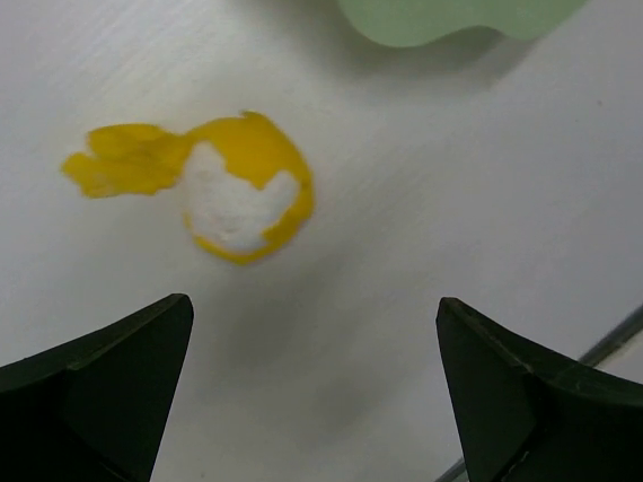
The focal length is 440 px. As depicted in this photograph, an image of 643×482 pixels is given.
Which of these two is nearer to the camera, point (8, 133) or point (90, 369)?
point (90, 369)

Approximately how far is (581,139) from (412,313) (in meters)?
0.15

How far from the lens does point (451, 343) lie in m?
0.13

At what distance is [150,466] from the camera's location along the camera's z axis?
0.12 meters

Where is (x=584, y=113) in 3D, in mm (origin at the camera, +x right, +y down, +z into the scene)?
(164, -79, 273)

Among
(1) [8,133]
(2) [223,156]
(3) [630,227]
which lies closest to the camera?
(2) [223,156]

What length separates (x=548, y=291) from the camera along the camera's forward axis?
29.9cm

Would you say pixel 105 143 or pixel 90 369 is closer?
pixel 90 369

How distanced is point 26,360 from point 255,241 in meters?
0.12

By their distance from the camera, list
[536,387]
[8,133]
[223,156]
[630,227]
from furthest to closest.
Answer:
[630,227], [8,133], [223,156], [536,387]

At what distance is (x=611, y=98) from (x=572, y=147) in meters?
0.04

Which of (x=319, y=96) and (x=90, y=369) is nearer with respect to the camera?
(x=90, y=369)

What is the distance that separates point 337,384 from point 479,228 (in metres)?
0.14

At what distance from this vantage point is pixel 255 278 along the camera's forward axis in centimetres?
26.1

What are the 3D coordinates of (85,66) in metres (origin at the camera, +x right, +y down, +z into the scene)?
(-0.116, -0.086, 0.221)

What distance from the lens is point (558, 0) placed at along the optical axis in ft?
0.65

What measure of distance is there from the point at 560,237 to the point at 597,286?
5.1 cm

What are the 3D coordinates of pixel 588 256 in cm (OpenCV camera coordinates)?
(18.3, 1.1, 29.8)

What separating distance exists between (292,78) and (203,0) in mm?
56

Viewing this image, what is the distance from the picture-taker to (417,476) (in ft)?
1.04

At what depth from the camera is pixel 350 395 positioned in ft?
0.95

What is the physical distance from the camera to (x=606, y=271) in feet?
1.00

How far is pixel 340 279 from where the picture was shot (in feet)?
0.89
